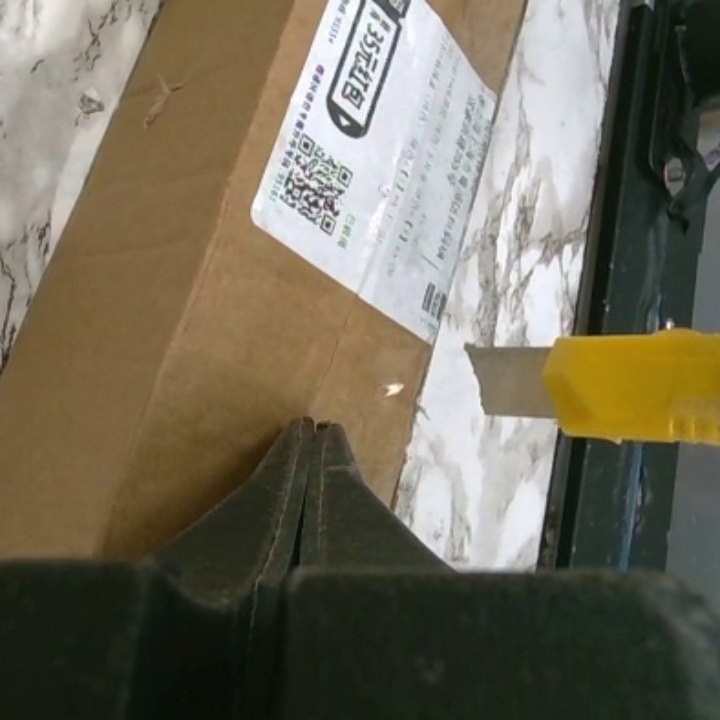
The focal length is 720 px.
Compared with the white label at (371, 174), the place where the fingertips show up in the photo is lower.
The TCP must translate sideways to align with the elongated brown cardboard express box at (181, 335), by 2 centimetres left.
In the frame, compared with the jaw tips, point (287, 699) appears lower.
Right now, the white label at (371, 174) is 6 centimetres from the gripper tips.
